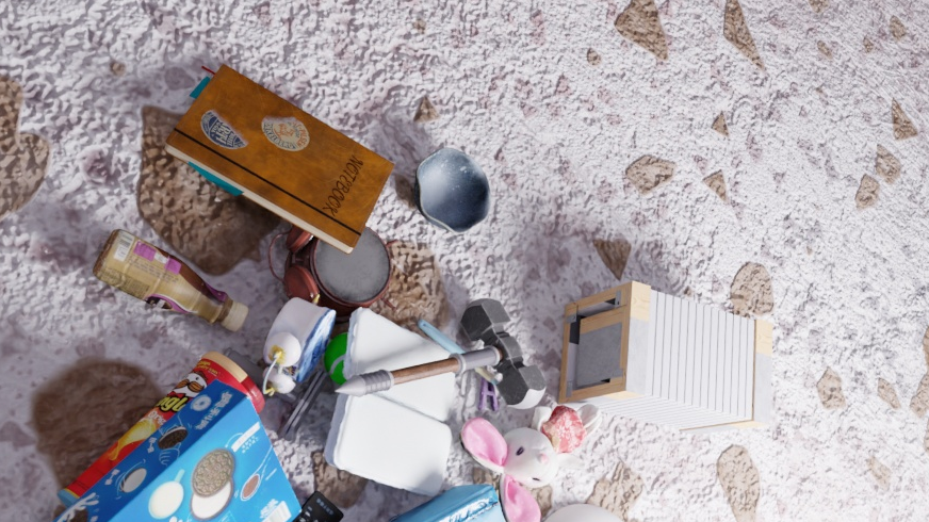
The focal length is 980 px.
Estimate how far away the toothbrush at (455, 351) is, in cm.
124.2
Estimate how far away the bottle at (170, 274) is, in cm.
106.3
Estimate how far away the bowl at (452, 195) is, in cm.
125.2
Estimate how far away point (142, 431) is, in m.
0.975
